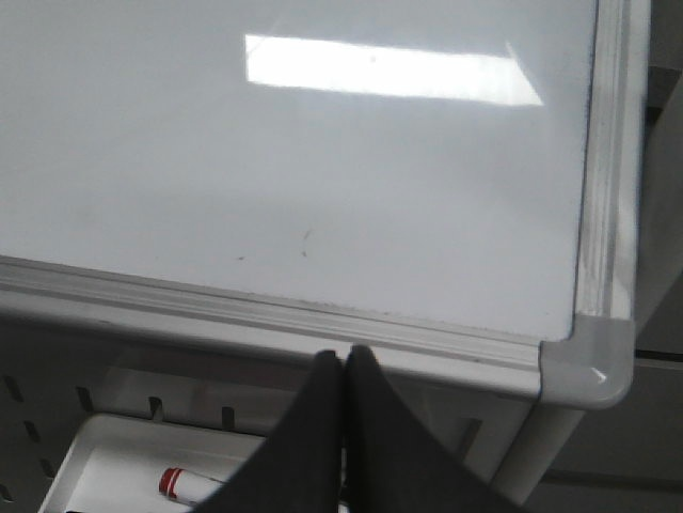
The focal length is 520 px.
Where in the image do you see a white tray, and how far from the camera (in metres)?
(118, 470), 0.292 metres

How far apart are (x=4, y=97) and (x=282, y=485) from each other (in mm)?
193

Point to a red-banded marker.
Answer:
(187,486)

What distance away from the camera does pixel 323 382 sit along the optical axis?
0.315ft

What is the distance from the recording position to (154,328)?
0.18 metres

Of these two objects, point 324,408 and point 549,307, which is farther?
point 549,307

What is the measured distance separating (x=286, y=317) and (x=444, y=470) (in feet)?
0.38

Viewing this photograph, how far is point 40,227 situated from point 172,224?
46 mm

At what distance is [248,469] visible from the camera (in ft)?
0.23

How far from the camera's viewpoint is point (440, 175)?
0.643 feet

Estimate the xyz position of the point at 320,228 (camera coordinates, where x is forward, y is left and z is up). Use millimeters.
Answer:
(191, 9, 6)

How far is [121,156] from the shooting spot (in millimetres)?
192

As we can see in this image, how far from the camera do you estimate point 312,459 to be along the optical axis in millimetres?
73

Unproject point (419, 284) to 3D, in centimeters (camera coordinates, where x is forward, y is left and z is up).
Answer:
(18.8, -2.7, -1.4)

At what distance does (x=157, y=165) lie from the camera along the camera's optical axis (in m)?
0.19

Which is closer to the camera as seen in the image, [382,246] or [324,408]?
[324,408]

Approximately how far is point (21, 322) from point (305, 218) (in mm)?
102

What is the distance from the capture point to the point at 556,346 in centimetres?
18.4
